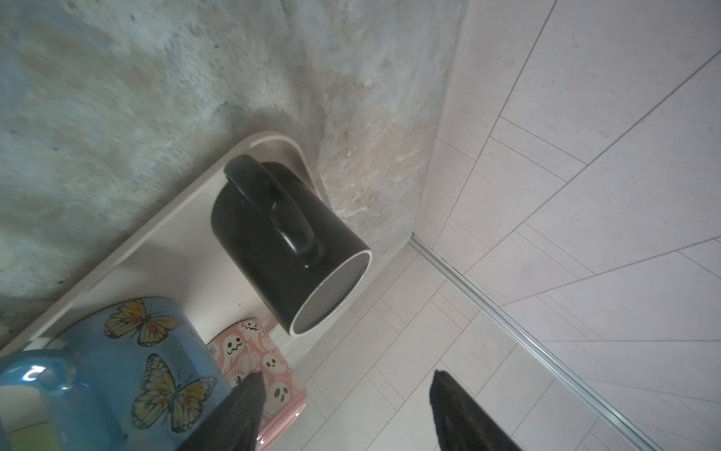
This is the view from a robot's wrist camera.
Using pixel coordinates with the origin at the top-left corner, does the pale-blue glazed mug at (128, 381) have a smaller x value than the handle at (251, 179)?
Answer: yes
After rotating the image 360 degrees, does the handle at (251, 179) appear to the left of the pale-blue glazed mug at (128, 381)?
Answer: no
